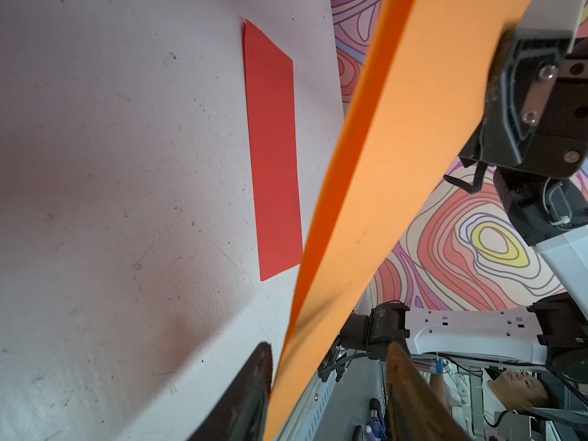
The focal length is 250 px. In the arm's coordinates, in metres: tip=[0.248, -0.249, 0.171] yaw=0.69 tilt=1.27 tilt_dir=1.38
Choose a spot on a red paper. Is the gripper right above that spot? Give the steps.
Red paper: at (267, 63)
Spot straight below the gripper: (94, 322)
Gap right in the picture ≈ 0.148 m
Gap up in the picture ≈ 0.290 m
Picture right, in the arm's axes = (cos(yaw), sin(yaw)) = (cos(0.69), sin(0.69)) = (0.771, 0.637)
Picture up, in the arm's axes = (-sin(yaw), cos(yaw)) = (-0.637, 0.771)
Move = gap right × picture right + gap up × picture up = 0.148 × (0.771, 0.637) + 0.290 × (-0.637, 0.771) = (-0.071, 0.318) m
Goal = tip + move = (0.248, -0.249) + (-0.071, 0.318) = (0.177, 0.069) m
Length of the move = √((-0.071)² + 0.318²) = 0.326 m
Lined up (within 0.02 m)? 0.326 ≥ 0.02, so no
